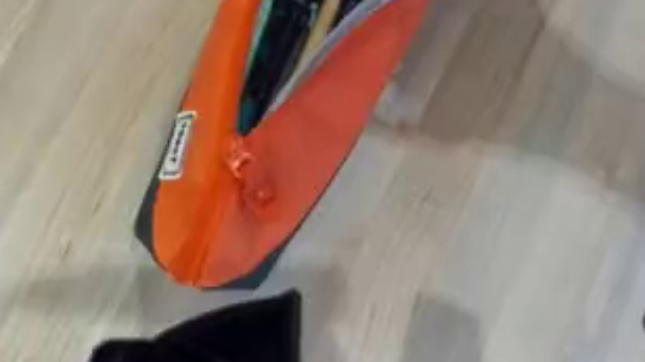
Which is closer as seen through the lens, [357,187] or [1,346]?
[1,346]

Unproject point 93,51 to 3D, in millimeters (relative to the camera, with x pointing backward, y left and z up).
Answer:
(-446, 132, 74)

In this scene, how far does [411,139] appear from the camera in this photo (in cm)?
46.0

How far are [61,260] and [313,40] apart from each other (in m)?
0.185

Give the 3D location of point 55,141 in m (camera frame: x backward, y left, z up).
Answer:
(-0.431, 0.151, 0.022)

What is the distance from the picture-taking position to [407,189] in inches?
17.84

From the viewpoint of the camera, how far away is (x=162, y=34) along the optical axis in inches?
17.86

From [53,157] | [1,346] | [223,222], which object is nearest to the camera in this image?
[223,222]

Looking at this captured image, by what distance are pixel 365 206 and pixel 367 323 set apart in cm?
6.8

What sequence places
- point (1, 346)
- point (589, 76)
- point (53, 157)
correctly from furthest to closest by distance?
1. point (589, 76)
2. point (53, 157)
3. point (1, 346)

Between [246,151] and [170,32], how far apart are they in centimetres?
14.3

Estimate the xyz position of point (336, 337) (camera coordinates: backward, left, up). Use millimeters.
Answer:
(-427, -8, -89)

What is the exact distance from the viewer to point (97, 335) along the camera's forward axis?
1.345 feet

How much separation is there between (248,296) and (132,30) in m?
0.169

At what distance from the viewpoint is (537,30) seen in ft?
1.600

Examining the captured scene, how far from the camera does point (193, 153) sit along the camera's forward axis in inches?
14.55

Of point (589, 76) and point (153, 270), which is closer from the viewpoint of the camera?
point (153, 270)

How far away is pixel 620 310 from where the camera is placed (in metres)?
0.454

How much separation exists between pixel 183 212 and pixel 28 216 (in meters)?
0.104

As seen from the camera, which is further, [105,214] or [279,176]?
[105,214]

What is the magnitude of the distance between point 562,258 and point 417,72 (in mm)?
141

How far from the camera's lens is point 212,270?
373mm

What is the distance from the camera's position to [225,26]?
36.7cm
